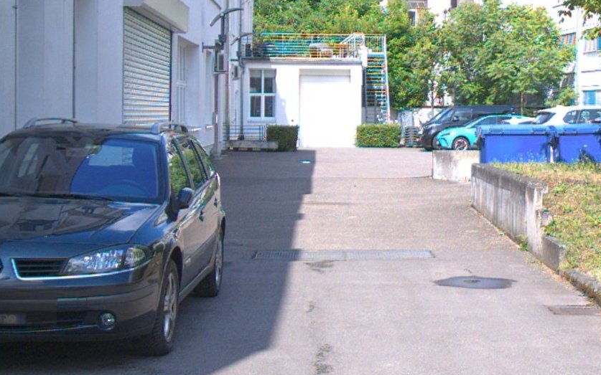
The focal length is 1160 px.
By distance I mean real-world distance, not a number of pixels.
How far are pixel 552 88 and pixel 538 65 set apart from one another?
792cm

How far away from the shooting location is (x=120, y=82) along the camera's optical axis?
19.0 metres

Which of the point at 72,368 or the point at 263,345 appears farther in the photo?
the point at 263,345

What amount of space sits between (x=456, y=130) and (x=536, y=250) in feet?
111

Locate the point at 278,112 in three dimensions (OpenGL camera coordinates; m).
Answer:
(-1.04, 3.43, -56.14)

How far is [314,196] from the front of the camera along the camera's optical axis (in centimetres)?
2318

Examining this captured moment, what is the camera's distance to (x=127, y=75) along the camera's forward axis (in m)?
19.7

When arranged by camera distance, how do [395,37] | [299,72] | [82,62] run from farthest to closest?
[395,37]
[299,72]
[82,62]

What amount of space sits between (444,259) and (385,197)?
9.01m

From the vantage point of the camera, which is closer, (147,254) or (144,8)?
(147,254)

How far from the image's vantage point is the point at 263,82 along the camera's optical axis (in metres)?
56.2

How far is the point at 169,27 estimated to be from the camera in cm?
2487

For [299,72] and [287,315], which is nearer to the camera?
[287,315]

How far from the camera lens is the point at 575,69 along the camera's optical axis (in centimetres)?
6195

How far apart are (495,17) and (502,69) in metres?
4.17

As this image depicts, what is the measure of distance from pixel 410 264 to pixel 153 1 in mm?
8837

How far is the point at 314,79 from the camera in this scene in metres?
56.5

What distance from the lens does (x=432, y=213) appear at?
61.3ft

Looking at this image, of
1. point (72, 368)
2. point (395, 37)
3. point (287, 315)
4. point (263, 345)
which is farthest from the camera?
point (395, 37)

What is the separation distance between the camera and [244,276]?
12.2 m

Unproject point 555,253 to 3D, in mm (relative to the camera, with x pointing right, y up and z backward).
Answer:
(2782, -697, -12539)

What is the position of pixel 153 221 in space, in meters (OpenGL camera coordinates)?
(-0.99, -0.22, -8.04)

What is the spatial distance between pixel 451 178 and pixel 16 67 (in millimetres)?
16125
